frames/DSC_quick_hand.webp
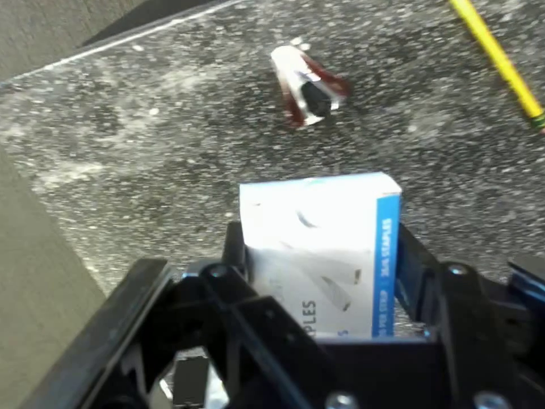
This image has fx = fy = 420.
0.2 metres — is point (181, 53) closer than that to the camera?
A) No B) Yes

A)

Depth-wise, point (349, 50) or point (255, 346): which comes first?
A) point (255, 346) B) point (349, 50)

A)

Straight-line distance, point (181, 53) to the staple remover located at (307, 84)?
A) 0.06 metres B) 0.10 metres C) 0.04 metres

B)

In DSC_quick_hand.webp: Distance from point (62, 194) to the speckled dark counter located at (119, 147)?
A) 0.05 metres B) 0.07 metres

B)

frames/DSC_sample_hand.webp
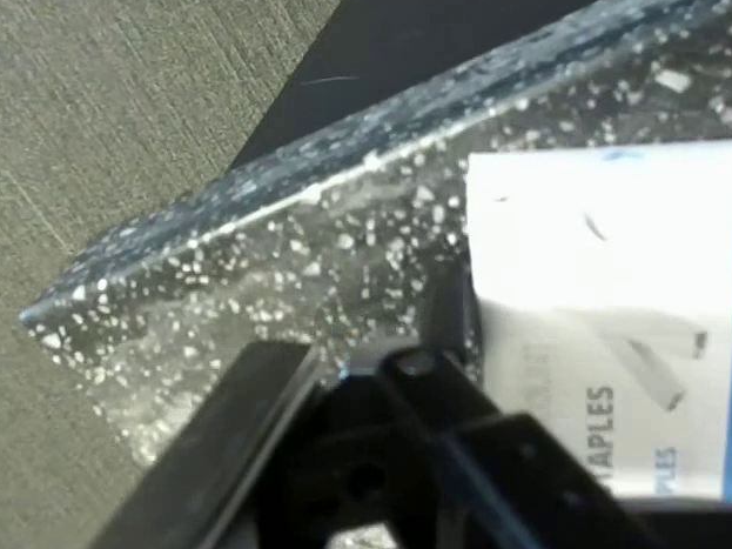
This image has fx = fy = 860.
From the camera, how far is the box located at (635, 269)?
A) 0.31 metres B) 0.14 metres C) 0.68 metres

B)

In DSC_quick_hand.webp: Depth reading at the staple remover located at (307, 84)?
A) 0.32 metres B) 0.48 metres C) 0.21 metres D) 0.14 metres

A)

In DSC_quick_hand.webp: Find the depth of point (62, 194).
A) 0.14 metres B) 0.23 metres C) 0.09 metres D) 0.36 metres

D)

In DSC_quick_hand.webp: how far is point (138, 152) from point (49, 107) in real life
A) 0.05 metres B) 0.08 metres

B)

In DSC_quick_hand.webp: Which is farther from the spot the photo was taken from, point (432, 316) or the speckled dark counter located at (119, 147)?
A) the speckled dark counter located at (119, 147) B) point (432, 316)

A)

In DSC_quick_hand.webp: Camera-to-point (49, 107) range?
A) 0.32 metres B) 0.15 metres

A)

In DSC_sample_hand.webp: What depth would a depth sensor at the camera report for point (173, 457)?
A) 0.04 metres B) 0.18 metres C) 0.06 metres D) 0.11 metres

D)

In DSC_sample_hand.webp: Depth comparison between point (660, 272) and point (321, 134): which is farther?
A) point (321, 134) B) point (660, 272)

A)

